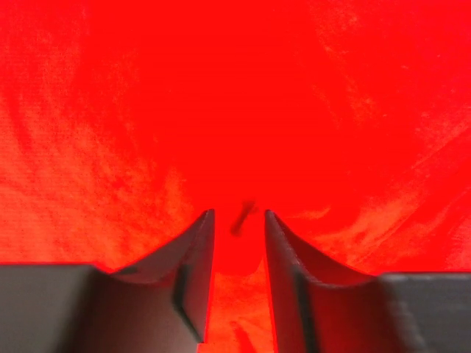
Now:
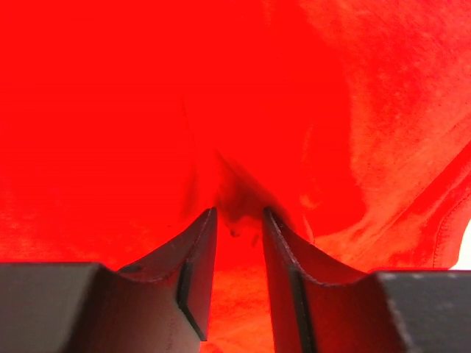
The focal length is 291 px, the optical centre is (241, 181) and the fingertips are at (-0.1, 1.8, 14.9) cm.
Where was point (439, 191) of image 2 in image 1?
[443, 203]
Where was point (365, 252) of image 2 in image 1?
[371, 254]
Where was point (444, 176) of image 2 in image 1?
[447, 188]
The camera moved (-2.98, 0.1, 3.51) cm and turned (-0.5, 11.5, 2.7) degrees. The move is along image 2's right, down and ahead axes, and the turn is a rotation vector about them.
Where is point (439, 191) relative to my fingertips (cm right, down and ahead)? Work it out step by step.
In image 1: (443, 203)
Lens distortion: small
With the camera's turn undone = (443, 203) rotated by (0.5, -11.5, -2.7) degrees = (367, 191)
Parallax in x = 367 - 439 = -72 px
Pixels from centre = 367 - 241 = 126 px
Depth = (focal length * move right - pixels from centre * move ahead) / parallax = (291 * (-2.98) - 126 * 3.51) / (-72) = (-867.18 - 442.26) / (-72) = -1309.44 / (-72) = 18.2 cm
Right of the camera: about 12.6 cm
Down from the camera: about 0.7 cm
Offset = (right, down, depth) - fingertips = (12.6, 0.7, 18.2) - (-0.1, 1.8, 14.9) = (12.7, -1.1, 3.3) cm
If I closed now, would that point be between the fingertips? no
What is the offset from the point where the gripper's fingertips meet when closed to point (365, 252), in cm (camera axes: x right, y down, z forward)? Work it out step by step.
In image 1: (371, 254)
Lens distortion: small
With the camera's turn undone = (371, 254) rotated by (0.5, -11.5, -2.7) degrees = (309, 242)
Parallax in x = 309 - 365 = -56 px
Pixels from centre = 309 - 241 = 68 px
Depth = (focal length * move right - pixels from centre * move ahead) / parallax = (291 * (-2.98) - 68 * 3.51) / (-56) = (-867.18 - 238.68) / (-56) = -1105.86 / (-56) = 19.7 cm
Right of the camera = (x - centre x) * depth / focal length = (365 - 241) * 19.7 / 291 = 8.4 cm
Down from the camera = (y - centre y) * depth / focal length = (252 - 181) * 19.7 / 291 = 4.8 cm
Offset = (right, down, depth) - fingertips = (8.4, 4.8, 19.7) - (-0.1, 1.8, 14.9) = (8.5, 3.0, 4.8) cm
If I closed now, would that point be between the fingertips? no
